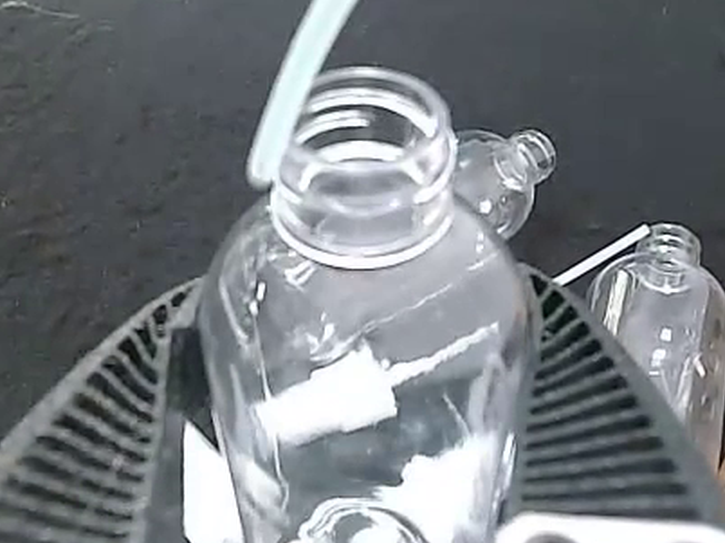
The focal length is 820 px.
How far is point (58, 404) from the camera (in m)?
0.10
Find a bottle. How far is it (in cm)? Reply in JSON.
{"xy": [365, 309], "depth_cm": 10.8}
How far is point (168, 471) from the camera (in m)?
0.10
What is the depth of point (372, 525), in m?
0.12
